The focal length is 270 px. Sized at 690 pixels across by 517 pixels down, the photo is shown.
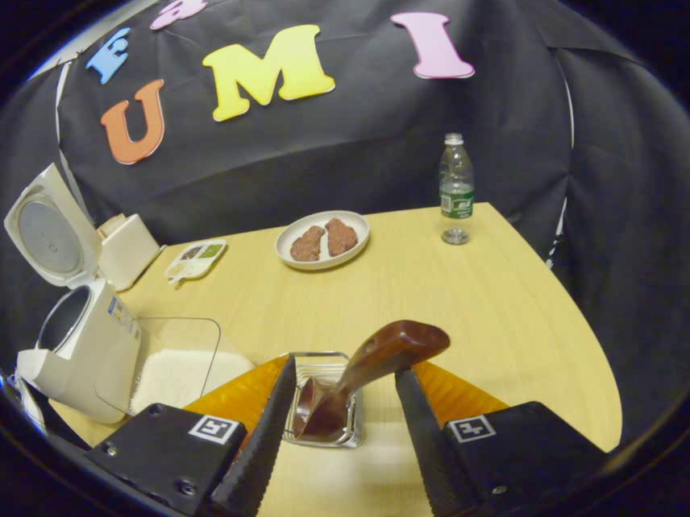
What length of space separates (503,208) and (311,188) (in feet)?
1.961

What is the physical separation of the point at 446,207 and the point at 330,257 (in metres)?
0.239

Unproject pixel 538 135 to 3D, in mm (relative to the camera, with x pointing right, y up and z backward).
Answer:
(596, 427, -539)

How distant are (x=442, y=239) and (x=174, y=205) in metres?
0.813

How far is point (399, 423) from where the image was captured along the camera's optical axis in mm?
219

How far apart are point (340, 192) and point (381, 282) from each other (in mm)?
389

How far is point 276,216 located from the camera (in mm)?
756

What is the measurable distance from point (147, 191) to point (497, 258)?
1024 mm

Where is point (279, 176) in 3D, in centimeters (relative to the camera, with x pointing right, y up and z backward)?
(-18.5, 26.3, -68.6)

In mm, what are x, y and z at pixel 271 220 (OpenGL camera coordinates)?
(-225, 132, -763)

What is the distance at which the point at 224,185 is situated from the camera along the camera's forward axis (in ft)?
2.291

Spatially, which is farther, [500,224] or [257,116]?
[257,116]

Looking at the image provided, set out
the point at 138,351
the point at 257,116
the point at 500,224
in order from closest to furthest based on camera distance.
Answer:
the point at 138,351 → the point at 500,224 → the point at 257,116

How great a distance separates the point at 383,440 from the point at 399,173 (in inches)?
26.61

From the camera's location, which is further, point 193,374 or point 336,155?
point 336,155

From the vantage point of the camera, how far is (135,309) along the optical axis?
0.485m

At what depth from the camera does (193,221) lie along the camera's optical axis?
760mm

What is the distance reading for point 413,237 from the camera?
50.9 centimetres

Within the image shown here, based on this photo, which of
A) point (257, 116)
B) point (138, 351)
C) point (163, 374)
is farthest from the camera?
point (257, 116)

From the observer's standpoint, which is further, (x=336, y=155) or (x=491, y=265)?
(x=336, y=155)

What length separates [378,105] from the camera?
22.23 inches

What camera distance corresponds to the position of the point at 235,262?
22.39 inches

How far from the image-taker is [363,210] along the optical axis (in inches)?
28.99
